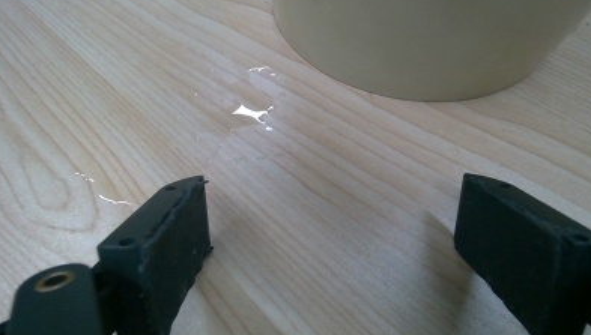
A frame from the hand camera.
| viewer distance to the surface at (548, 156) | 12 cm |
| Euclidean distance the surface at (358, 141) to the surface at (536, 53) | 7 cm |
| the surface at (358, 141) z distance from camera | 12 cm |
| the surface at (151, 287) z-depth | 6 cm |
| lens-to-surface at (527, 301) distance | 6 cm |
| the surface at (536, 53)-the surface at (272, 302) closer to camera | the surface at (272, 302) |
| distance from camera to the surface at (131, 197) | 11 cm |
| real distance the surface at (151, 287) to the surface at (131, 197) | 6 cm |
